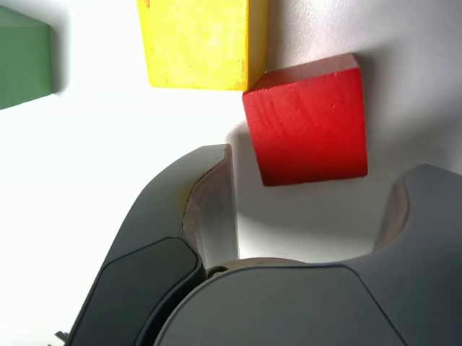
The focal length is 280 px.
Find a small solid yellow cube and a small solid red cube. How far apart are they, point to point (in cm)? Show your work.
Small solid yellow cube: at (198, 42), depth ≈ 10.0 cm
Small solid red cube: at (307, 124), depth ≈ 10.3 cm
Offset across the image ≈ 4.9 cm
Depth offset = 10.3 - 10.0 = 0.3 cm
Straight-line distance = √(offset across the image² + depth offset²) = √(4.9² + 0.3²) = 4.9 cm
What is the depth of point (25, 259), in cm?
28.4
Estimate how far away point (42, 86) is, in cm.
16.4
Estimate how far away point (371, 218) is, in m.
0.154
